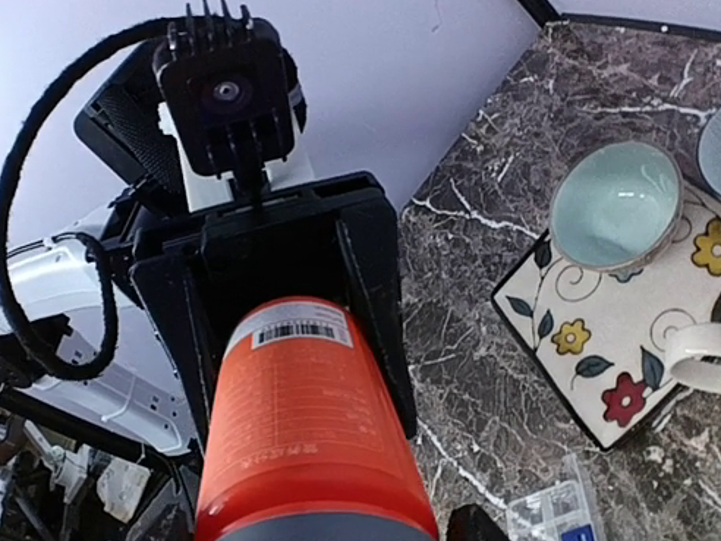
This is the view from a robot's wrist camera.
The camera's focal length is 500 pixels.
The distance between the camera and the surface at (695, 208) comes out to 355mm.
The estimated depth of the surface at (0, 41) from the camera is 479mm.
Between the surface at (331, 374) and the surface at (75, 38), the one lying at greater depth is the surface at (75, 38).
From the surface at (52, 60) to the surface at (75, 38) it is 42mm.
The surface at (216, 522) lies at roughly 81mm from the camera.
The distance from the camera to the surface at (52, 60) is 518mm.
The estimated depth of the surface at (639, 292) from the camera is 372mm.
